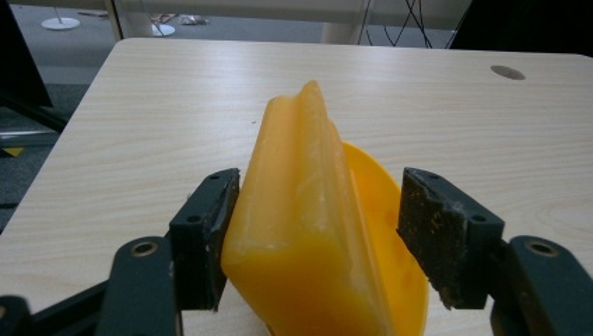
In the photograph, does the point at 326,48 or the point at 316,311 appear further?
the point at 326,48

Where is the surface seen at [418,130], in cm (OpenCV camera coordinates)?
(13.1, -3.9, 31.9)

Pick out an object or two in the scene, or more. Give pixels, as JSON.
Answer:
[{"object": "bowl", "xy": [407, 269]}]

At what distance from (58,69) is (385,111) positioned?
5.780ft

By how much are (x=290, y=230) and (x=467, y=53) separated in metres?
0.61

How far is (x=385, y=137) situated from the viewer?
0.30 meters

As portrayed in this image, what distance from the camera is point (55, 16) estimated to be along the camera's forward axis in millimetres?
1945

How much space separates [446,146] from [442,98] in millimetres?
112

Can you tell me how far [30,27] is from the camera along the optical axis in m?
1.78

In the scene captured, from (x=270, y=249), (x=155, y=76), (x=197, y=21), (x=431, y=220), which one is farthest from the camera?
(x=197, y=21)

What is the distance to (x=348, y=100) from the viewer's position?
351 mm

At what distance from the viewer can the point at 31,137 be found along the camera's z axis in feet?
3.66

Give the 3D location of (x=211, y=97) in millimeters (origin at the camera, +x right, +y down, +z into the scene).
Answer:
(-89, -75, 323)

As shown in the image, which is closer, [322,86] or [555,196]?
[555,196]

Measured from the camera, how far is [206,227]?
67 millimetres

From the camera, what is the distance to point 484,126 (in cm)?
34.5

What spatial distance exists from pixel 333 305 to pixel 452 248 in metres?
0.03

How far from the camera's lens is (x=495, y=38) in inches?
48.37
